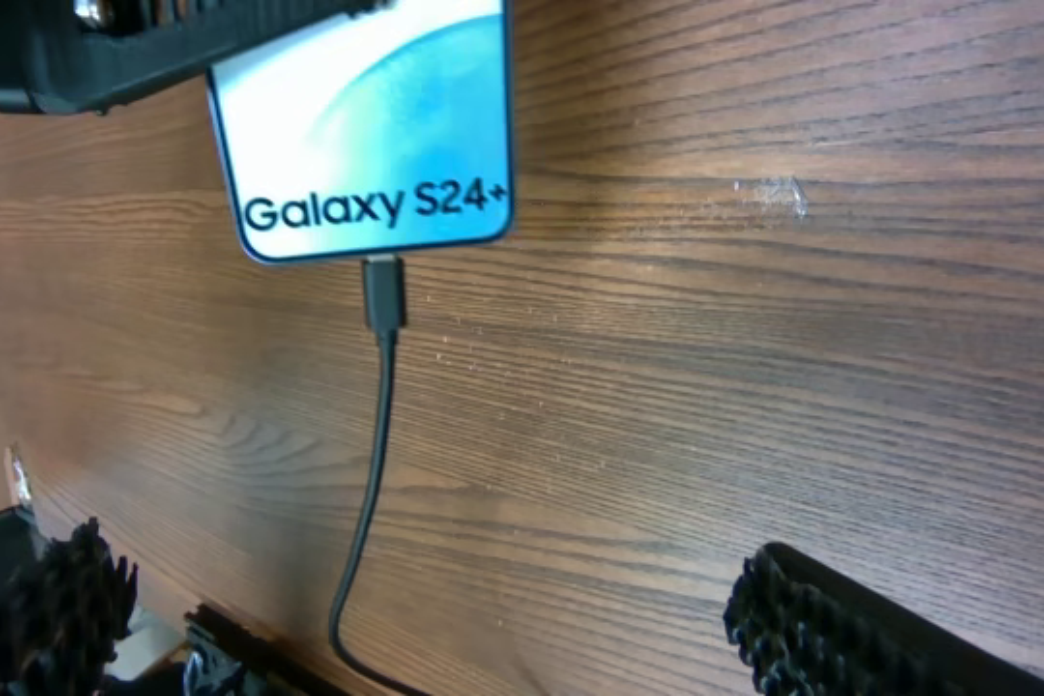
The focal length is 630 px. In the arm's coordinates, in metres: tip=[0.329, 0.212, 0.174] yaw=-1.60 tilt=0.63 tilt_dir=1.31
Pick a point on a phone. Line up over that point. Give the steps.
Phone: at (364, 105)
Going straight down, the gripper lands at: (731, 326)
Gap right in the image ≈ -0.064 m
Gap up in the image ≈ 0.073 m
Image right, in the arm's axes = (cos(yaw), sin(yaw)) = (cos(-1.60), sin(-1.60)) = (-0.029, -1.000)
Image up, in the arm's axes = (-sin(yaw), cos(yaw)) = (1.000, -0.029)
Move = gap right × image right + gap up × image up = -0.064 × (-0.029, -1.000) + 0.073 × (1.000, -0.029) = (0.075, 0.062) m
New position = tip + move = (0.329, 0.212) + (0.075, 0.062) = (0.404, 0.274) m
Distance to move = √(0.075² + 0.062²) = 0.097 m
Lined up already (within 0.02 m)? 0.097 ≥ 0.02, so no
